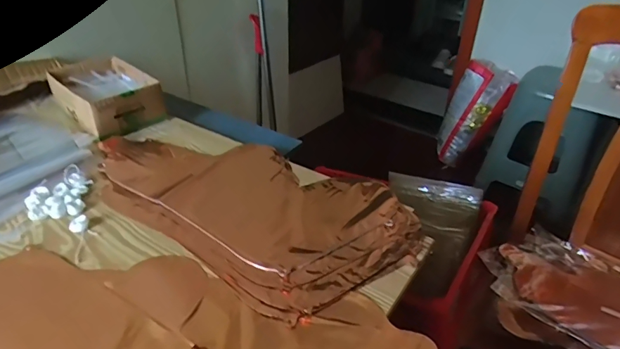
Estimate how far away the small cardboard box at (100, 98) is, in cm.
74.7
